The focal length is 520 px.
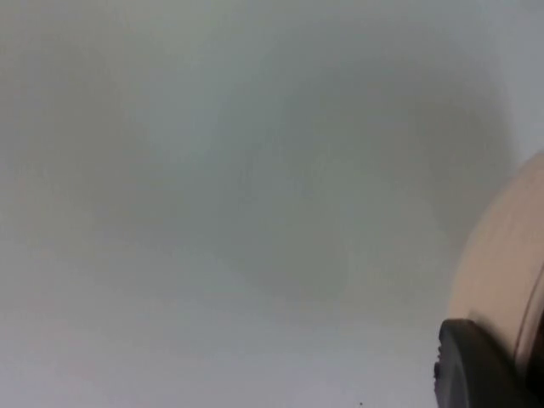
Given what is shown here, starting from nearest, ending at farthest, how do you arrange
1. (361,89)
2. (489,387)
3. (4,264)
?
1. (489,387)
2. (4,264)
3. (361,89)

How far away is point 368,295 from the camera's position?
0.25 m

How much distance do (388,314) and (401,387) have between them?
36 mm

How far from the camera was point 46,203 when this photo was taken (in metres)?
0.23

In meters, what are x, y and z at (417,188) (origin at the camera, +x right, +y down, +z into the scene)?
(0.069, -0.012, 0.252)

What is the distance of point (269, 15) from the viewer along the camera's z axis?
0.791ft

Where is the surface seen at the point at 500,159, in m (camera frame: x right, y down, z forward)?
(0.111, -0.027, 0.259)

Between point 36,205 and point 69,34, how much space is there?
7.5 cm

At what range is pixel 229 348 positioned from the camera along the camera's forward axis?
23.9cm

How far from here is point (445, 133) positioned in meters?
0.26

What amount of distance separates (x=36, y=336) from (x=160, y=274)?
57 mm

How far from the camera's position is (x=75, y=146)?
227 millimetres

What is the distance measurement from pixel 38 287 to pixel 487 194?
21.2cm

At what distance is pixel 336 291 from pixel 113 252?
103 millimetres

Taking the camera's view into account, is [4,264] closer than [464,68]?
Yes

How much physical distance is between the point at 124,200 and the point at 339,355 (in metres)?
0.12

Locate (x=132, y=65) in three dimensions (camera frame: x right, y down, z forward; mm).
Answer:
(-63, -65, 231)

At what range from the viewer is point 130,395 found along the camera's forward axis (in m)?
0.23

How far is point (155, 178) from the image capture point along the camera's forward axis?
232 mm

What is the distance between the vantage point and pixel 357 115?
0.812 ft

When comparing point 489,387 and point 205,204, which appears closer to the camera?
point 489,387

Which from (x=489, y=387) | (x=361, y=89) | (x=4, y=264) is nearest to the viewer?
(x=489, y=387)
